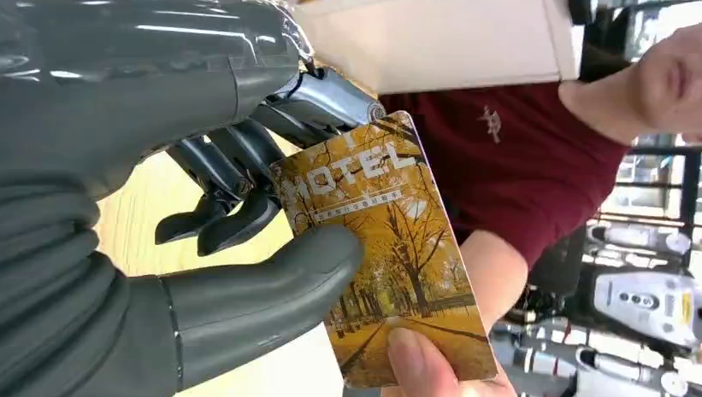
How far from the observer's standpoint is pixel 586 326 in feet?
5.08

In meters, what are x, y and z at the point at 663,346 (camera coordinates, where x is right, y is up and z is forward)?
(1.199, -0.567, 1.377)

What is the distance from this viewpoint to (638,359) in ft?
4.67

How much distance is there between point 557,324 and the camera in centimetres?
162.1

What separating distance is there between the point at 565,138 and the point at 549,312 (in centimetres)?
138.7

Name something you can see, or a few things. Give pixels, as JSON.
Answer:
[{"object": "card", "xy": [385, 256]}]

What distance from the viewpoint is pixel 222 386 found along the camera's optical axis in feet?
1.09

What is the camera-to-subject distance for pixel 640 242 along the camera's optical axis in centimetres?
149.5

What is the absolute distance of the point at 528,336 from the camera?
1.62 meters

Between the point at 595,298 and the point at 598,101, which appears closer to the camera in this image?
the point at 598,101

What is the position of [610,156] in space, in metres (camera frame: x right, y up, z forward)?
(0.354, 0.057, 0.491)

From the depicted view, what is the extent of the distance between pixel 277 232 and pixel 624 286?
159.6 cm

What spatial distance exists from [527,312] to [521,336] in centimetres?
11.1

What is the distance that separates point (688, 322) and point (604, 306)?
26.0 centimetres

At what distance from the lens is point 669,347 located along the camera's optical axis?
53.89 inches

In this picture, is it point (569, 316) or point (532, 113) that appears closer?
point (532, 113)

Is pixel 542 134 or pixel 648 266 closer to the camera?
pixel 542 134

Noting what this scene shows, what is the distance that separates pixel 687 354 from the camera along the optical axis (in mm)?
1347
